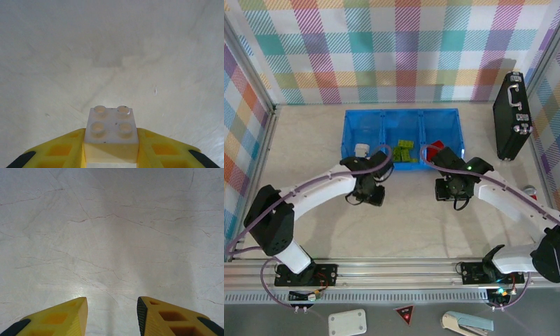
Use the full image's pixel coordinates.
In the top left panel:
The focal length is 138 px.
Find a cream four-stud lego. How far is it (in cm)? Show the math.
Position in the image: (110, 130)
Endpoints: (85, 133), (137, 134)
Span in the image = √((137 − 85)² + (134 − 133)²) = 52 px
Physical span ≈ 3.1 cm
Depth = focal length × physical span ÷ span in the image = 138 × 3.1 ÷ 52 = 8.2 cm
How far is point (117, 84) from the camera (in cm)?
16.3
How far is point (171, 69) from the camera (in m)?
0.159
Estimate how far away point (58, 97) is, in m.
0.165
